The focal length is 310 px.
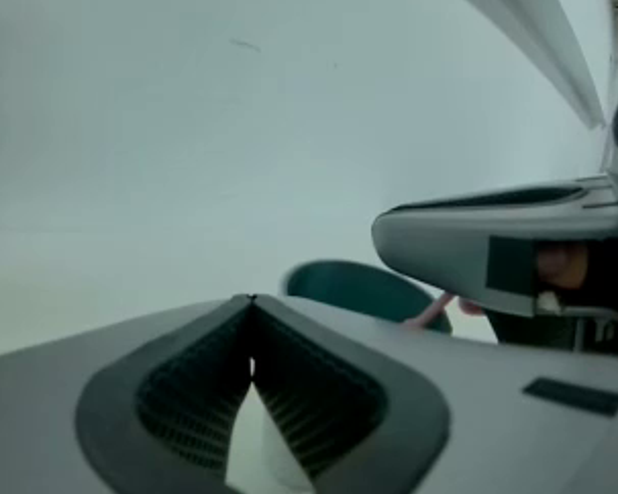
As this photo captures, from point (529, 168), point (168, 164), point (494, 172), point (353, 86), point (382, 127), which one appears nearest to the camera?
point (168, 164)

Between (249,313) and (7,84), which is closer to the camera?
(249,313)

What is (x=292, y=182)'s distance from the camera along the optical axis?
52.8 centimetres

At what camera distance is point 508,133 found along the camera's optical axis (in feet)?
3.524

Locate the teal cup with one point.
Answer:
[359,286]

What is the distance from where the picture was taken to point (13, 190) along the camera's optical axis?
0.894 feet

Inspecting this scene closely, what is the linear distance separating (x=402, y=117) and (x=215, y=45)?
44.9 centimetres

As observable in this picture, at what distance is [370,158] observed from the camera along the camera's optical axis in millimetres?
622

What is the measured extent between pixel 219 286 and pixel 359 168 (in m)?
0.390

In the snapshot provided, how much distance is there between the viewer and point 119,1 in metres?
0.235

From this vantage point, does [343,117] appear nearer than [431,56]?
Yes

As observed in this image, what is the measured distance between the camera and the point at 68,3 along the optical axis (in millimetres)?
203

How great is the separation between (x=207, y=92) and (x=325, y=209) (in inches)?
12.80

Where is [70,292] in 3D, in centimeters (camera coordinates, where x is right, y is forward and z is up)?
(-23.2, 26.3, -6.2)

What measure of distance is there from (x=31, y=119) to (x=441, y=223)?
414mm

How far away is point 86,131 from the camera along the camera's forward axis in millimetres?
294

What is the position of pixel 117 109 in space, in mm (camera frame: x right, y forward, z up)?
(-236, 303, 159)

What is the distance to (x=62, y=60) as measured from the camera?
23.4cm
